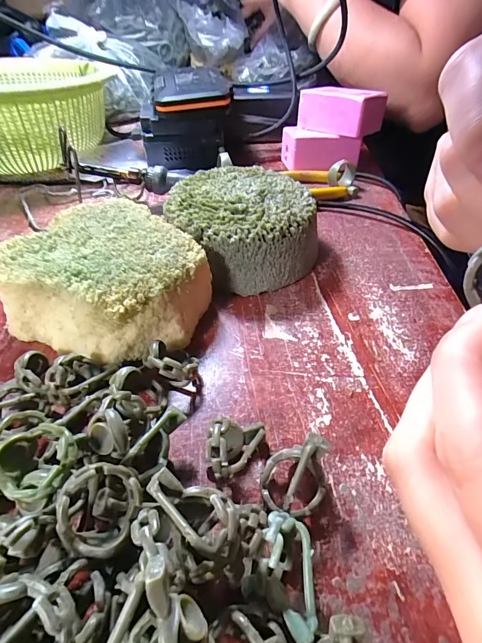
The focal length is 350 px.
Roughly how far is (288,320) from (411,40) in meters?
0.353

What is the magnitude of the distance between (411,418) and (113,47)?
0.569m

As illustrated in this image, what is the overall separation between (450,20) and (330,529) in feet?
1.509

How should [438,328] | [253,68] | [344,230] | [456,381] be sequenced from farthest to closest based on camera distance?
1. [253,68]
2. [344,230]
3. [438,328]
4. [456,381]

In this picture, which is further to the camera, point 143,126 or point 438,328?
point 143,126

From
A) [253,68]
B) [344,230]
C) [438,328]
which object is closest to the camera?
[438,328]

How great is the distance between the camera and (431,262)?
25.5 cm

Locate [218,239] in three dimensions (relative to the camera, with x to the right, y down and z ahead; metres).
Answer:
(-0.013, -0.049, 0.209)

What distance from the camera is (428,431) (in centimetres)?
9.1

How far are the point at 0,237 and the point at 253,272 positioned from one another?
0.214 m

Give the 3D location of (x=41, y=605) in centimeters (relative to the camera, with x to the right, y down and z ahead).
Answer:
(-5.0, 7.1, 8.8)

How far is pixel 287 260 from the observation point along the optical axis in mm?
226

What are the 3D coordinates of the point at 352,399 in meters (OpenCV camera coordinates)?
(0.056, 0.039, 0.176)

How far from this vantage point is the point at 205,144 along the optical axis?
0.349 metres

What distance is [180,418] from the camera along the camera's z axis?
150 mm

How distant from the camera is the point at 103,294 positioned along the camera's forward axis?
0.567ft

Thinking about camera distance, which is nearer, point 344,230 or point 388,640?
point 388,640

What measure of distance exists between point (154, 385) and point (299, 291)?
0.114m

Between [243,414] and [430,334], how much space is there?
12.1cm

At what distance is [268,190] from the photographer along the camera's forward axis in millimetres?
241

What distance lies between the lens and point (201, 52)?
561mm

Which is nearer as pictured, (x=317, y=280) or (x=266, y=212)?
(x=266, y=212)

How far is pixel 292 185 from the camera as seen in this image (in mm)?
253
